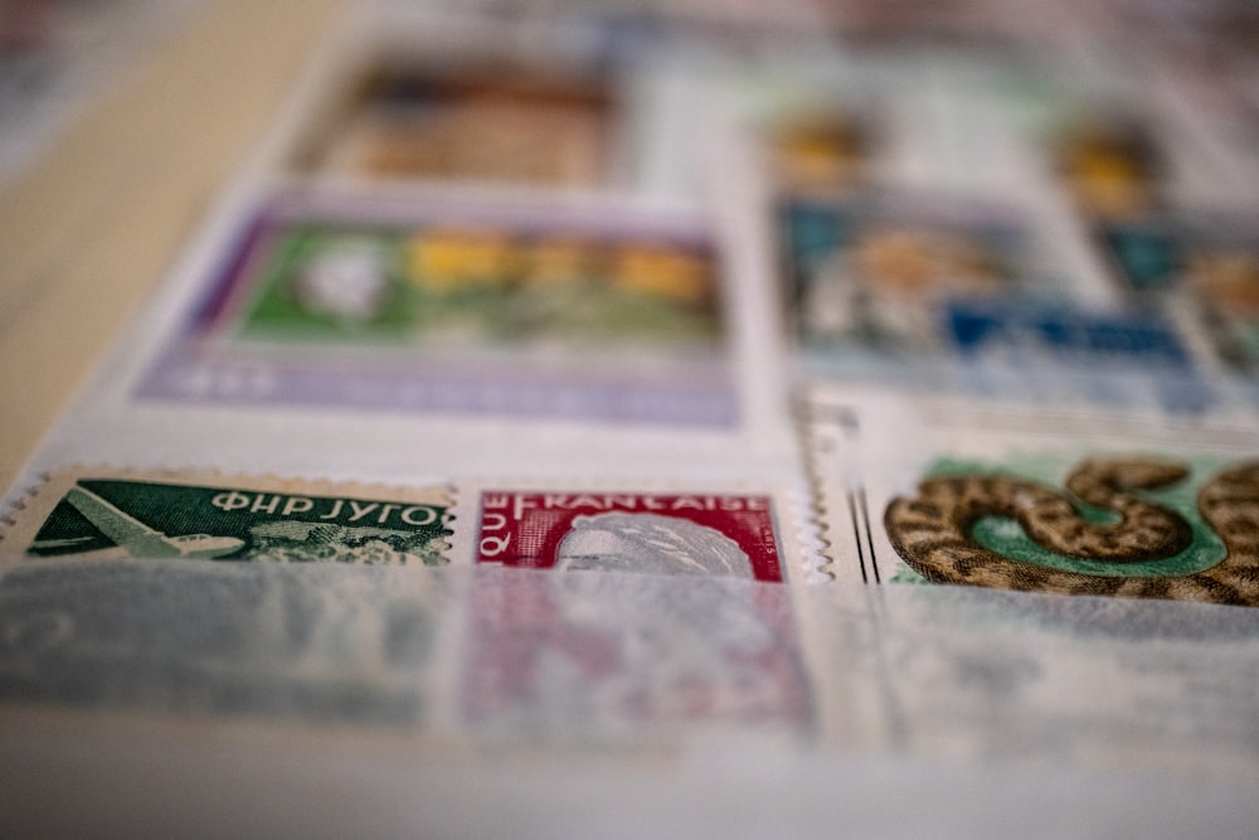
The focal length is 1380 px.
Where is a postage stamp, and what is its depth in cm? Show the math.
Location: (463, 315)
Edges: (191, 315), (725, 315)
Size in the image = 725 − 191 = 534 px
Real size ≈ 3.8 cm
Distance from the camera = focal length × real size ÷ size in the image = 1380 × 3.8 ÷ 534 = 9.8 cm
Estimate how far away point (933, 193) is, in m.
0.118
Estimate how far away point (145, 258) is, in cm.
10.2
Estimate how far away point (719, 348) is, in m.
0.097
